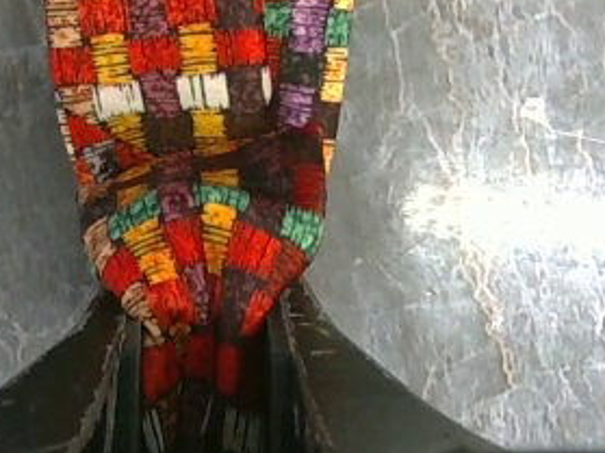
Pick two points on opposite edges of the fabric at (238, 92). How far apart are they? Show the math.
Real size ~ 4.5 cm
Edges: (57, 92), (341, 92)
Size in the image = 341 - 57 = 284 px
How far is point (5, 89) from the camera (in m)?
0.150
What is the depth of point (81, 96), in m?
0.135
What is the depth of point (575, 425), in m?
0.156
